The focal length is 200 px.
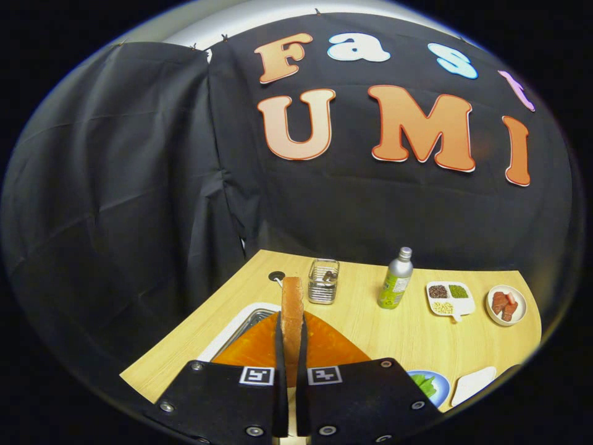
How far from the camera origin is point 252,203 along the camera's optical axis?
99.3cm

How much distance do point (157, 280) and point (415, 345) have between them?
0.884 metres

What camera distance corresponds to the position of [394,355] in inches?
12.07

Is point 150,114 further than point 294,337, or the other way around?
point 150,114

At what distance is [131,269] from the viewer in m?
0.525

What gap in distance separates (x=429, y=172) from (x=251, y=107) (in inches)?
30.52

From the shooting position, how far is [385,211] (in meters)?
0.680

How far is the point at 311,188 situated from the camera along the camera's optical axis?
2.616 ft

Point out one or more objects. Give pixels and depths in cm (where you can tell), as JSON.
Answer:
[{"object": "white tray", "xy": [475, 383]}, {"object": "clear glass jar", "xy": [323, 282]}, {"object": "white divided dish", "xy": [450, 299], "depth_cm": 41.3}, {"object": "silver bottle", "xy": [396, 279], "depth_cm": 41.3}, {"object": "blue plate", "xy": [443, 384]}, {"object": "wooden table", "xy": [385, 334], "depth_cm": 37.6}]

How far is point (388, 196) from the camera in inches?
25.68

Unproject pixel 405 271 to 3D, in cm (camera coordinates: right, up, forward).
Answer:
(24.8, -12.5, 40.0)

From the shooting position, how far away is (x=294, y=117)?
2.235 ft

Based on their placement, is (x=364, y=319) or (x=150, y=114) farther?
(x=150, y=114)

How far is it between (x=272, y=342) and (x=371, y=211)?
690 millimetres

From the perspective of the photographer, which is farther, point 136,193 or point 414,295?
point 136,193

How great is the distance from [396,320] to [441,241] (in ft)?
1.305

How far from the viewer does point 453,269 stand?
0.605m

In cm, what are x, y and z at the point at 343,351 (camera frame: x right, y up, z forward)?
(2.4, -7.5, 8.1)
